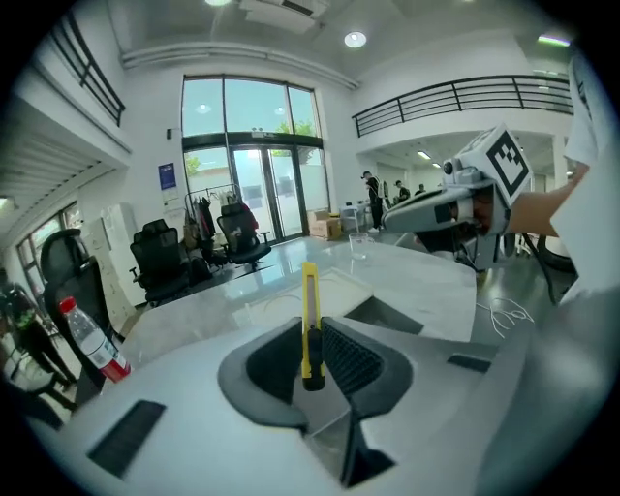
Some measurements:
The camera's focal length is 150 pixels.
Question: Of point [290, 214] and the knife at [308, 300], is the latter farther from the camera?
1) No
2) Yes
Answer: 1)

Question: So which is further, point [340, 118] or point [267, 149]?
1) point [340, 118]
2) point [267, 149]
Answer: 1)

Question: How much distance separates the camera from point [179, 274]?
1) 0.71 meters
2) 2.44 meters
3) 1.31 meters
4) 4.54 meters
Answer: 3)

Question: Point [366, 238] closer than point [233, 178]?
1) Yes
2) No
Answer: 1)

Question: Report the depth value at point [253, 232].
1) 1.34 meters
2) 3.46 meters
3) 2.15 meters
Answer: 3)

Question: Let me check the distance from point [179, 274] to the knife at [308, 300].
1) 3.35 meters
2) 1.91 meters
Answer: 2)

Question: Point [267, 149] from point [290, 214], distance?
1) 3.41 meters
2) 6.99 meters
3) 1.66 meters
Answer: 3)

